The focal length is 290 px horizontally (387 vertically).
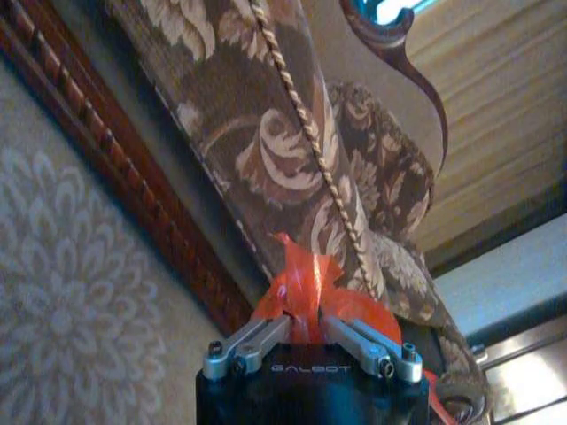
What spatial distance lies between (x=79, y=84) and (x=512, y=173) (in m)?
3.146

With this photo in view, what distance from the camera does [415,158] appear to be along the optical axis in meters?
1.339

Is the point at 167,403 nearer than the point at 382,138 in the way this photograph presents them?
Yes

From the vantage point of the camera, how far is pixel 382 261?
1.139 meters

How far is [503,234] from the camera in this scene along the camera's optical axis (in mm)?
2877

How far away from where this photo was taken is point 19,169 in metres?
0.448

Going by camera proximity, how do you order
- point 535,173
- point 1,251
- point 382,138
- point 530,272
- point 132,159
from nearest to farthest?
point 1,251 < point 132,159 < point 382,138 < point 530,272 < point 535,173

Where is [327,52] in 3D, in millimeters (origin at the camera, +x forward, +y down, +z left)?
(1234, -518, -174)

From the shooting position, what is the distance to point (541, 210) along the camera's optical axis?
2.803 m

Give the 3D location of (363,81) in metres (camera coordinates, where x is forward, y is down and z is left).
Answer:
(1.361, -0.468, -0.364)

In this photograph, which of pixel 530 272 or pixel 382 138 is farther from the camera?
pixel 530 272

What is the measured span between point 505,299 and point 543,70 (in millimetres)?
1308

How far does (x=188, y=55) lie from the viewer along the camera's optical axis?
14.08 inches

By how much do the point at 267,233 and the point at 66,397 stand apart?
13.62 inches

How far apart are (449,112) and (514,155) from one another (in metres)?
0.783

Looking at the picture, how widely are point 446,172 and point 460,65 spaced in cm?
69.0

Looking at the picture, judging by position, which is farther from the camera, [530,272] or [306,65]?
[530,272]

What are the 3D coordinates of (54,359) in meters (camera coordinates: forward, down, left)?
(0.417, 0.160, 0.339)

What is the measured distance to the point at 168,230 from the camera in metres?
0.570

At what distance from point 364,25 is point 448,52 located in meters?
1.023

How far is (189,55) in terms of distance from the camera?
358 mm

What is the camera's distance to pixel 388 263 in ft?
3.775

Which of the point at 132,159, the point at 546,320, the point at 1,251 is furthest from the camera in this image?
the point at 546,320
